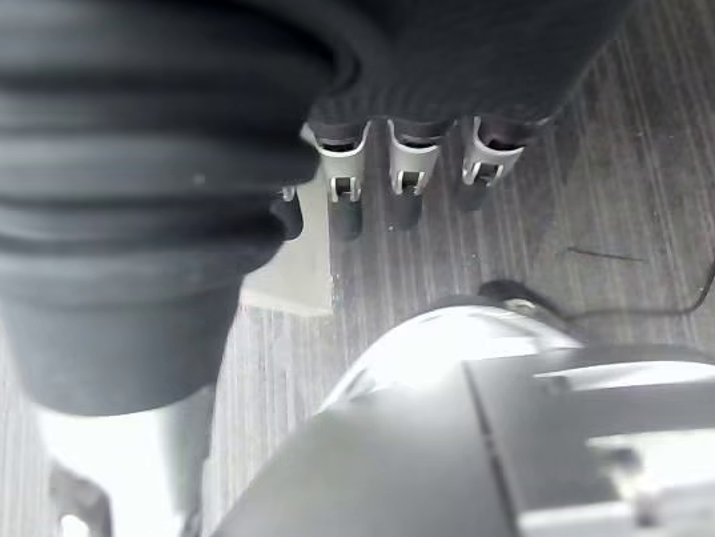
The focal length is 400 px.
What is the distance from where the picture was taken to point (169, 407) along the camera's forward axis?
5.8cm

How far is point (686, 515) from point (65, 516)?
0.409ft

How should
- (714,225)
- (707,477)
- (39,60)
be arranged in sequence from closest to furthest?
1. (39,60)
2. (707,477)
3. (714,225)

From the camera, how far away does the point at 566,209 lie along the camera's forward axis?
0.616 meters

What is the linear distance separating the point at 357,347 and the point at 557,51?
581 mm

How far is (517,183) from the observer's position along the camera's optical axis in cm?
63.8

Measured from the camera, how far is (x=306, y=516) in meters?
0.094

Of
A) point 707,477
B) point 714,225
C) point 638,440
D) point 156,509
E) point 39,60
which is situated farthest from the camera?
point 714,225

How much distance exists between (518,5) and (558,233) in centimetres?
58.8

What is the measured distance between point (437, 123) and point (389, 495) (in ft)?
0.348

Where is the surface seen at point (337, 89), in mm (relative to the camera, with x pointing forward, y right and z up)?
(76, -4, 33)

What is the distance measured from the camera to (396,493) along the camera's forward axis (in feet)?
0.339

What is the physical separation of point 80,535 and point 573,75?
0.147 metres

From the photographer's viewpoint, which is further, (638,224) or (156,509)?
(638,224)

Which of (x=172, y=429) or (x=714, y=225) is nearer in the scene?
(x=172, y=429)

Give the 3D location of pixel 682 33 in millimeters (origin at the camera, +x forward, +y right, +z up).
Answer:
(618, 457, 330)

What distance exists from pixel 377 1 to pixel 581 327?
61.9 cm

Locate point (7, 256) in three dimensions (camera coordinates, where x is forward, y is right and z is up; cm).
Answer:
(4.5, -4.2, 0.2)

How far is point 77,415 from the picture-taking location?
0.187 feet

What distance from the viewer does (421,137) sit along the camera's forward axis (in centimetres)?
14.2

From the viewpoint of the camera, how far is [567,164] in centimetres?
62.5

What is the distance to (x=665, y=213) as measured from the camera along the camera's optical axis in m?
0.588

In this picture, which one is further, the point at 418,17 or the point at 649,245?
the point at 649,245
